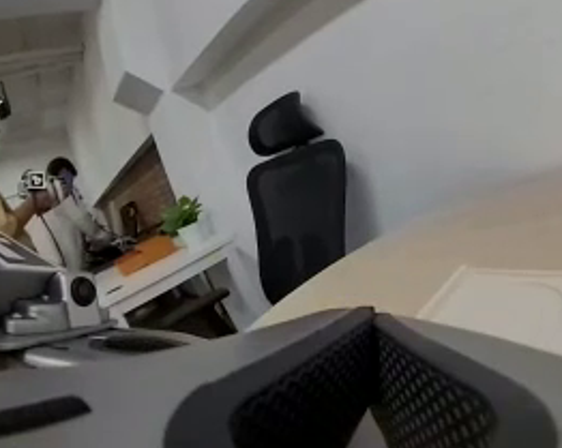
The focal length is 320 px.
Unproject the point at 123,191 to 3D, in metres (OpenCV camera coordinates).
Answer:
(-1.750, -0.296, 3.620)

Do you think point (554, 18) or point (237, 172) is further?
point (237, 172)

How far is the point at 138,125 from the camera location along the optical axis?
213.6cm

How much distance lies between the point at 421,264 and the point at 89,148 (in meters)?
4.462

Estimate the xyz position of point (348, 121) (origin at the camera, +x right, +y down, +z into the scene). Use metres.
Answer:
(0.199, -0.312, 0.939)

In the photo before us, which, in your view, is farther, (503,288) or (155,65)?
(155,65)

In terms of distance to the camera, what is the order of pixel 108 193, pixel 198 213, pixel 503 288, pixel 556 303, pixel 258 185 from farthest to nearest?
1. pixel 108 193
2. pixel 198 213
3. pixel 258 185
4. pixel 503 288
5. pixel 556 303

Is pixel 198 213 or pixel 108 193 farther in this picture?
pixel 108 193

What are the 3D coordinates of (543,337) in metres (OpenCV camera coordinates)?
(0.168, 0.089, 0.174)

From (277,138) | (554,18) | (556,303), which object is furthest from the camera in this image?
(277,138)

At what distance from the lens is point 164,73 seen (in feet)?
4.653

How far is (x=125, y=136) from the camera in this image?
8.060 feet

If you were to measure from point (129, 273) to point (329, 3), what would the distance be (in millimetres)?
1255

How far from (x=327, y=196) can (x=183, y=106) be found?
0.918 m

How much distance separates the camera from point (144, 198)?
304.9cm

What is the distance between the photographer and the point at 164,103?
1495mm

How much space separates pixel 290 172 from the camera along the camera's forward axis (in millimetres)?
1117

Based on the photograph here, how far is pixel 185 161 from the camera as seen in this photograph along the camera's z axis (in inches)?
60.12

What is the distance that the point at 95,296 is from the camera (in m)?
0.192

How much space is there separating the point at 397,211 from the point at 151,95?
127.9cm

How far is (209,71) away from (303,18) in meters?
0.606

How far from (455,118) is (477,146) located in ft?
0.292

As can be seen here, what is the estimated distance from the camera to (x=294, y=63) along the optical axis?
3.265 ft
